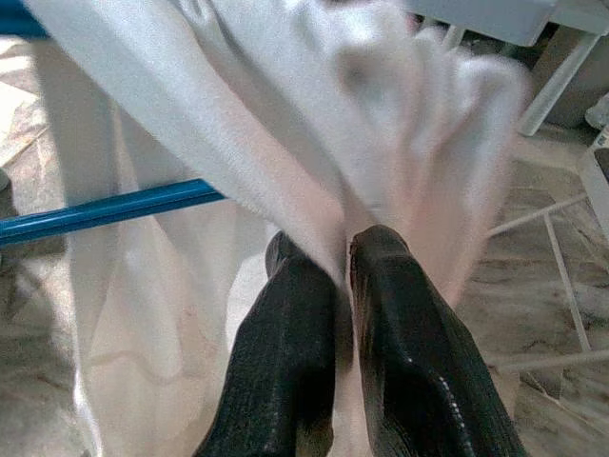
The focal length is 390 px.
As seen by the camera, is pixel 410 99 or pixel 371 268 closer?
pixel 371 268

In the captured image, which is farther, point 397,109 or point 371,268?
point 397,109

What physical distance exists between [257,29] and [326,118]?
24mm

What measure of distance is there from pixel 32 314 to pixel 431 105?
0.948 meters

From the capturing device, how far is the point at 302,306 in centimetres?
6.5

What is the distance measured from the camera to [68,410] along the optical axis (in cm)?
72.1

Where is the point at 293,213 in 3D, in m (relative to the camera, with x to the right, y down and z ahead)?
(-0.002, -0.002, 0.074)

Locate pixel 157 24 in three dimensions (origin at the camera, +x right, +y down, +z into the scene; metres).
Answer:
(-0.028, -0.038, 0.075)

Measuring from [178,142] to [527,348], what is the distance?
103.0 centimetres

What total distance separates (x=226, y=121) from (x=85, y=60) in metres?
0.035

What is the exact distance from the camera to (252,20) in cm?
8.1

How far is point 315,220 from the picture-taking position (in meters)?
0.076

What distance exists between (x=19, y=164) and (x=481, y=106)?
1180 mm

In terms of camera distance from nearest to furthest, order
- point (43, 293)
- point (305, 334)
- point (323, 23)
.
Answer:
point (305, 334) < point (323, 23) < point (43, 293)

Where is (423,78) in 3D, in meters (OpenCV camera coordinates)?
(0.029, -0.035, 0.094)

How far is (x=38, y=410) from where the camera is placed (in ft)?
2.342

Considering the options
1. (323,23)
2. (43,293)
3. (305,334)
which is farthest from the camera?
(43,293)

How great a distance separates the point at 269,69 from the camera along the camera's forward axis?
0.282ft

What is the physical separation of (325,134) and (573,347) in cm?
109.5

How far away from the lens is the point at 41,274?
33.22 inches

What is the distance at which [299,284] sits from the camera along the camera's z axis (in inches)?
2.72

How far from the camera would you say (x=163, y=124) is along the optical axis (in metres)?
0.076
